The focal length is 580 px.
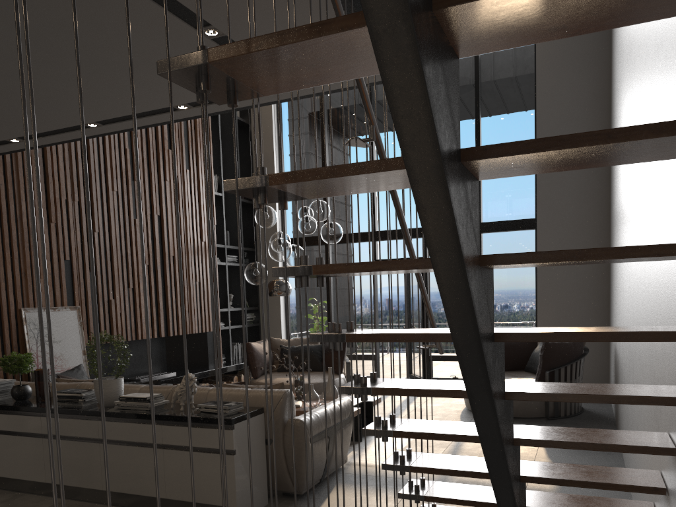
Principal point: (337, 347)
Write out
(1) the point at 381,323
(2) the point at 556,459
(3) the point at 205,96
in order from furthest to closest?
(2) the point at 556,459 > (1) the point at 381,323 > (3) the point at 205,96

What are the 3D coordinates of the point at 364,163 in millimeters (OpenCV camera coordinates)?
(62, -438, 1375)

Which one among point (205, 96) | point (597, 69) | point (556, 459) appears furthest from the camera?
point (597, 69)

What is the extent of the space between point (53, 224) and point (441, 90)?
237 inches

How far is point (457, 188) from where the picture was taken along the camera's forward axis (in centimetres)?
126

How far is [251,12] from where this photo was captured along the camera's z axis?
241 centimetres

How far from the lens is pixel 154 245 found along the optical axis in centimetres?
759

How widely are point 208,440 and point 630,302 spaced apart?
313 centimetres

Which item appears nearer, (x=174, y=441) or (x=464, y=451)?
(x=174, y=441)

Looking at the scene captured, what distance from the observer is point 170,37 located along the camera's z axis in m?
2.61

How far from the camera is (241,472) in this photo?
3800 millimetres

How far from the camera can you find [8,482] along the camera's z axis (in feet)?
15.2

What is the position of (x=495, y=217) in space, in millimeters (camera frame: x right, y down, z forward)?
(2413, -1993, 8854)

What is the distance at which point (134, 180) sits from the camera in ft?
23.8

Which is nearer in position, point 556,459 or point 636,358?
point 636,358

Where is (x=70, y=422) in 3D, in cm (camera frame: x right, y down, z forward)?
(-197, 56, 427)

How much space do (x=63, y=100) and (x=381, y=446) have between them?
380 cm

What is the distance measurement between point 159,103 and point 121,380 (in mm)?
1984

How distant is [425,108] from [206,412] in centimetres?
320

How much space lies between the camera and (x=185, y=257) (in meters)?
8.18

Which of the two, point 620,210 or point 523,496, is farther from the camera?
point 620,210

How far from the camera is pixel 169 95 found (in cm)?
121

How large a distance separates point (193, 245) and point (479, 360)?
7.34 meters
